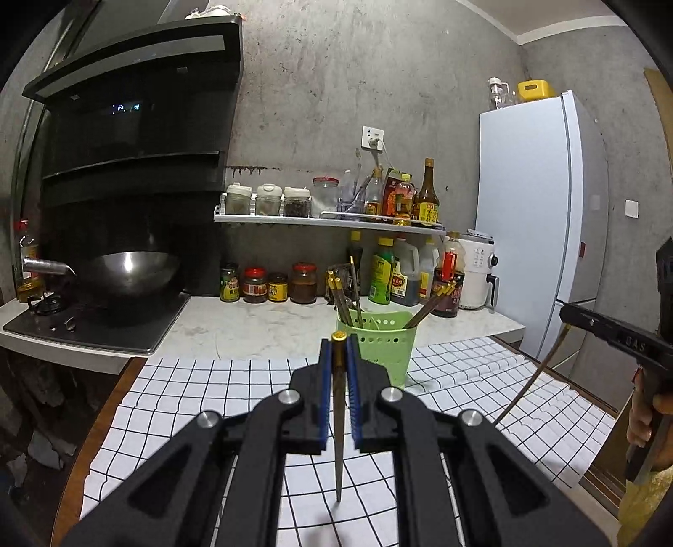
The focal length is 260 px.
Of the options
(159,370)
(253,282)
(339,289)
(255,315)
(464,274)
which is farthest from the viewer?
(464,274)

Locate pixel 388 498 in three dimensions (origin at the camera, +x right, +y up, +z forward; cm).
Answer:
(6.1, -25.2, 22.2)

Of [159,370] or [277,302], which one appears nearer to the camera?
[159,370]

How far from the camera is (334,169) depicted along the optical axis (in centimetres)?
86.2

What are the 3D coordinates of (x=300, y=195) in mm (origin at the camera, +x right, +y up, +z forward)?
(-110, 270, 765)

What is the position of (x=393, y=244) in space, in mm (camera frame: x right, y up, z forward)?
(215, 146, 943)

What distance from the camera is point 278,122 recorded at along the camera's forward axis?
759 millimetres

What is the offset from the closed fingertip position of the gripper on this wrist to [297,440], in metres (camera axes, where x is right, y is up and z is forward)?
(-0.011, -0.010, -0.067)

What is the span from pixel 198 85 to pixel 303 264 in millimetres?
745

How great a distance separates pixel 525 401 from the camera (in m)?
0.380

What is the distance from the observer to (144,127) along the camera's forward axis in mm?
568

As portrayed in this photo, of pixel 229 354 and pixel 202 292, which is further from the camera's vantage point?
pixel 202 292

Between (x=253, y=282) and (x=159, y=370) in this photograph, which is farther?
(x=253, y=282)

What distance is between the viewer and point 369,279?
983 millimetres

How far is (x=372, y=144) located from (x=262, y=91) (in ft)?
1.499

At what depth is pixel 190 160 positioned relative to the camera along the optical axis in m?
0.671

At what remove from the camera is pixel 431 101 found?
0.869 metres

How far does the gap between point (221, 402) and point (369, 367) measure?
364 millimetres

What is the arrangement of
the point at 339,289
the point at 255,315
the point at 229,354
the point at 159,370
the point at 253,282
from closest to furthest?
the point at 339,289 < the point at 159,370 < the point at 229,354 < the point at 255,315 < the point at 253,282

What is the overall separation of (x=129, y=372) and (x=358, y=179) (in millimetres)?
823

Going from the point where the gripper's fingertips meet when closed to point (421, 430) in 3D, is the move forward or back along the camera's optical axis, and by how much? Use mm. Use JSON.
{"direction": "back", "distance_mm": 69}

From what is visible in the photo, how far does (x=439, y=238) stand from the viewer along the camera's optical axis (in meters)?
0.966

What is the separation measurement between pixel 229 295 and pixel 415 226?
68.9 centimetres

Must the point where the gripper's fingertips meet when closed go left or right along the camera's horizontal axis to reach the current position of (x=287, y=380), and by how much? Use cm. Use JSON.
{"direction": "left", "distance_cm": 9.1}

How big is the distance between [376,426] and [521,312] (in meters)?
1.042

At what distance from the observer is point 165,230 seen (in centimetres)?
72.8

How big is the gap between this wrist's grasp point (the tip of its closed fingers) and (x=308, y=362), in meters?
0.423
